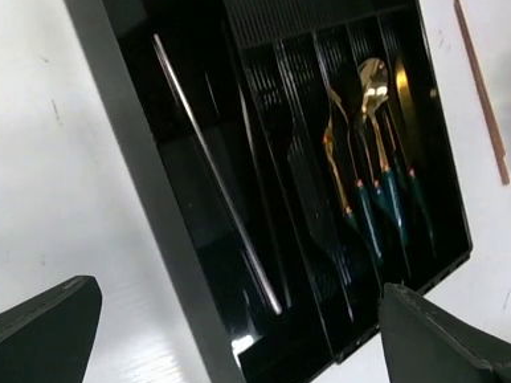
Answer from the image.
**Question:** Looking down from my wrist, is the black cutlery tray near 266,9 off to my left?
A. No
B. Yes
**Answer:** A

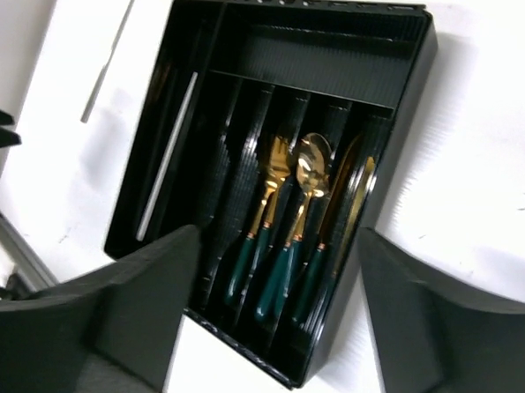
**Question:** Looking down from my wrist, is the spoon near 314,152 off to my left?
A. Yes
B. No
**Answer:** B

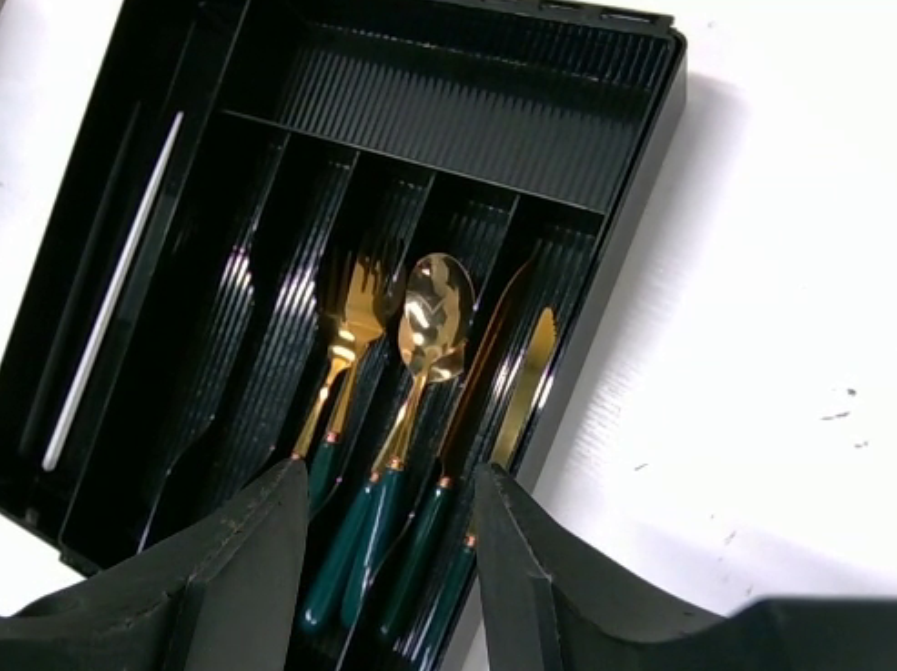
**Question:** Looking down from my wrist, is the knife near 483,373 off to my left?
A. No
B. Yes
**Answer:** A

